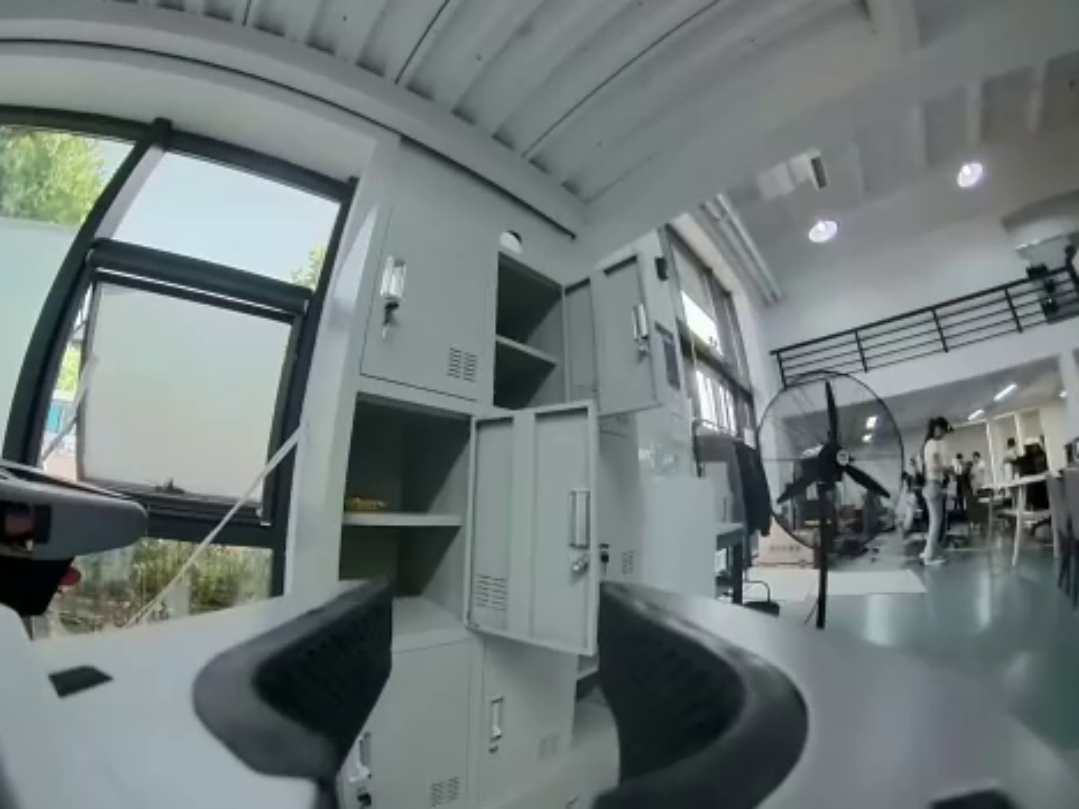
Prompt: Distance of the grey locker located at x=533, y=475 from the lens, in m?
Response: Around 0.609 metres.

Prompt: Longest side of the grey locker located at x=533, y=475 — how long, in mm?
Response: 407 millimetres.

